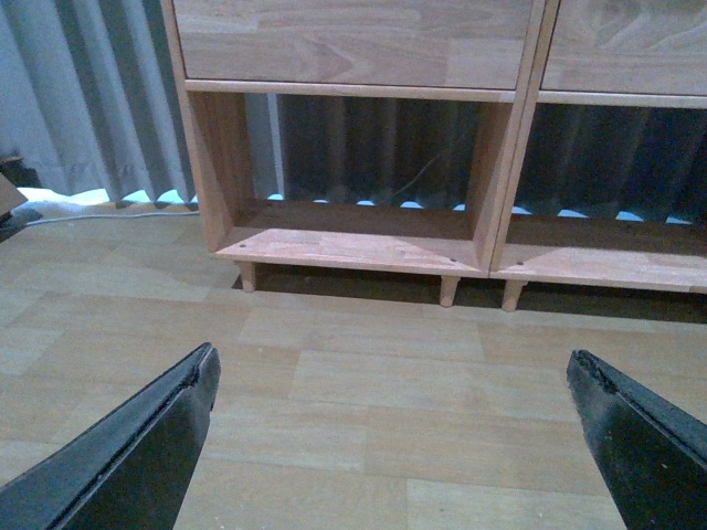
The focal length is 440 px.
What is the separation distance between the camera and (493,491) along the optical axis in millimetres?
626

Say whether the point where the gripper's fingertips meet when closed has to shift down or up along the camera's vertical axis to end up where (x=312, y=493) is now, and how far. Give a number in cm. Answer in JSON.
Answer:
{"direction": "down", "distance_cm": 29.6}

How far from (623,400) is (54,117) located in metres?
1.51

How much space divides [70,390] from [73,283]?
365 mm

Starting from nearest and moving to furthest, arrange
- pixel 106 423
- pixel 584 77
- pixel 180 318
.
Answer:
pixel 106 423, pixel 584 77, pixel 180 318

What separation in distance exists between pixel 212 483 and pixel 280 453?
0.338ft

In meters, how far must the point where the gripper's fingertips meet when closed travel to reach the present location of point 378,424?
0.66

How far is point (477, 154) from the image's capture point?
99.8cm

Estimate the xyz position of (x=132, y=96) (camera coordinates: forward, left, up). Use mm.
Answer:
(1167, 590, 463)

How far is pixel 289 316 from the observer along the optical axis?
93.8cm

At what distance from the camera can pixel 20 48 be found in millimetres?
1120

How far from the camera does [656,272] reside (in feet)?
2.96

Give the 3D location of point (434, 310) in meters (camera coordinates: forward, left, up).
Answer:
(0.955, -0.177, -0.088)

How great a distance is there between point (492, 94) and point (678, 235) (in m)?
0.65

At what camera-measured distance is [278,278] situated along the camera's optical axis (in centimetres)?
105.7

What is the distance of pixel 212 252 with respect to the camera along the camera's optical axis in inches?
37.46

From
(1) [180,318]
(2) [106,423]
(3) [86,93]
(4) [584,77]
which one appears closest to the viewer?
(2) [106,423]

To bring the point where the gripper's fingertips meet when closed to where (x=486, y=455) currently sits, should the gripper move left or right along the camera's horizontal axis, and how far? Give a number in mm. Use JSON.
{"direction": "right", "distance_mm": 195}

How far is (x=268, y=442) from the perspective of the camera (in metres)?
0.69

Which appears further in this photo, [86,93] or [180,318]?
[86,93]

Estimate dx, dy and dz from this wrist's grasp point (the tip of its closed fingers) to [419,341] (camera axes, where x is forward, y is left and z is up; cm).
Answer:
(77.5, -12.3, -12.1)

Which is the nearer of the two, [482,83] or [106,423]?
[106,423]

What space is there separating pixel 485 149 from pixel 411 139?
0.25m

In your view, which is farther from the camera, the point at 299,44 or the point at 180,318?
the point at 180,318

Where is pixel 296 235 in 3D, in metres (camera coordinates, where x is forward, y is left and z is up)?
(1.017, 0.130, 0.079)

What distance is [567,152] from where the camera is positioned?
1.08 metres

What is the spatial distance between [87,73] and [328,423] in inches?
43.93
